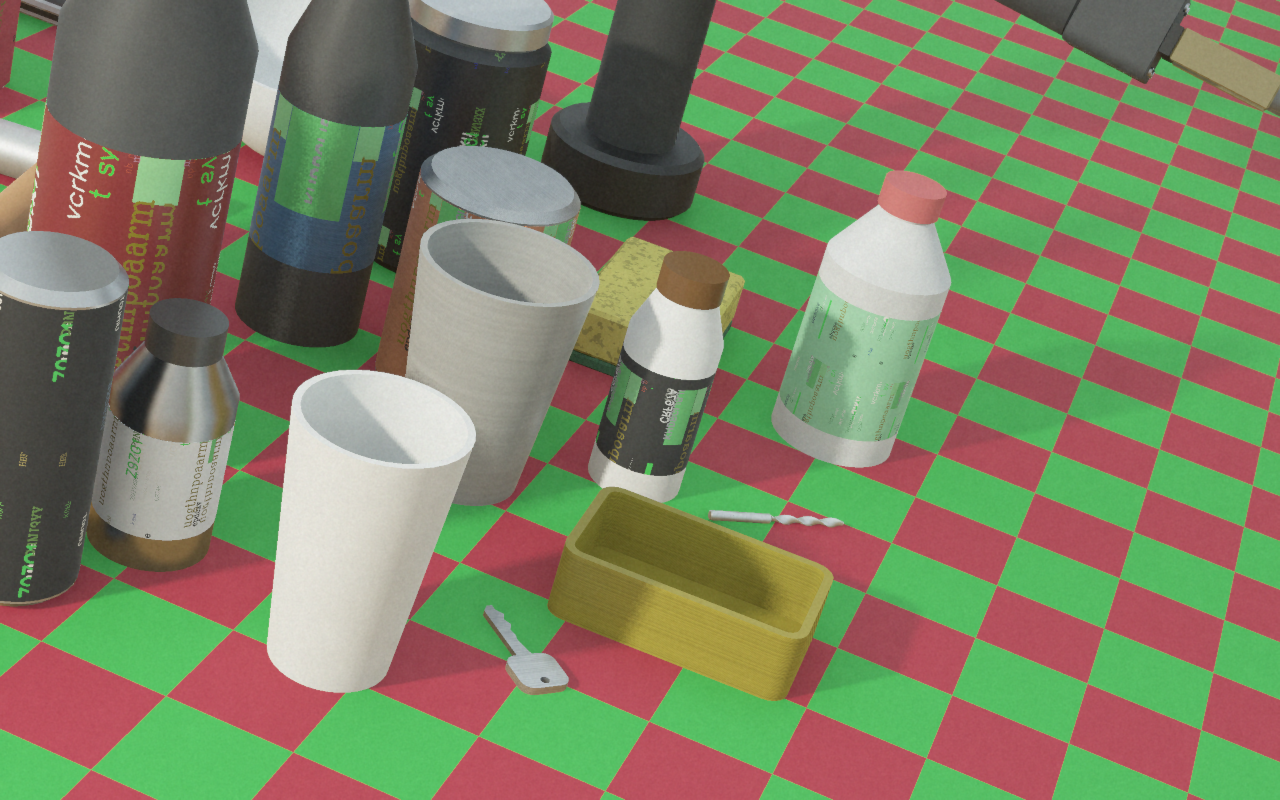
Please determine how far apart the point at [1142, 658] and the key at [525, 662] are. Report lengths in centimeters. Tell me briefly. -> Approximately 30.2 cm.
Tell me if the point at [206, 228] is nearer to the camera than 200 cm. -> Yes
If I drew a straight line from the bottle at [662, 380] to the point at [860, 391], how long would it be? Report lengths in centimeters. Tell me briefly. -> Somewhere around 13.2 cm.
